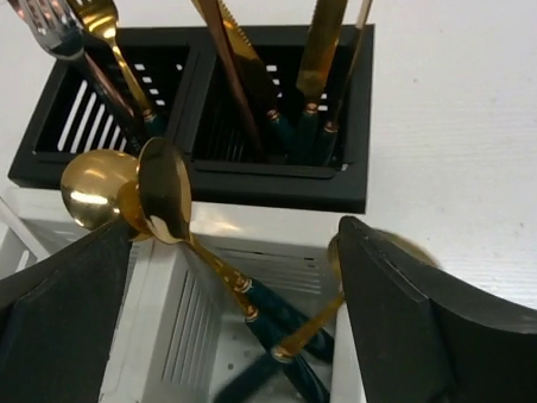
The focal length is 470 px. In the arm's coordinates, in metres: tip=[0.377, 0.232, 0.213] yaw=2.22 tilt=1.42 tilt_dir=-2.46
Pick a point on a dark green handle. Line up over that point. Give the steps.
Dark green handle: at (269, 302)
Spot straight below the gripper: (277, 308)
Gap right in the picture ≈ -0.005 m
Gap up in the picture ≈ 0.002 m
Picture right, in the arm's axes = (cos(yaw), sin(yaw)) = (cos(2.22), sin(2.22)) = (-0.605, 0.797)
Picture up, in the arm's axes = (-sin(yaw), cos(yaw)) = (-0.797, -0.605)
Move = gap right × picture right + gap up × picture up = -0.005 × (-0.605, 0.797) + 0.002 × (-0.797, -0.605) = (0.001, -0.005) m
Target = tip + move = (0.377, 0.232) + (0.001, -0.005) = (0.378, 0.227) m
Length of the move = √(0.001² + (-0.005)²) = 0.005 m
Lined up to begin with (within 0.02 m)? 0.005 < 0.02, so yes
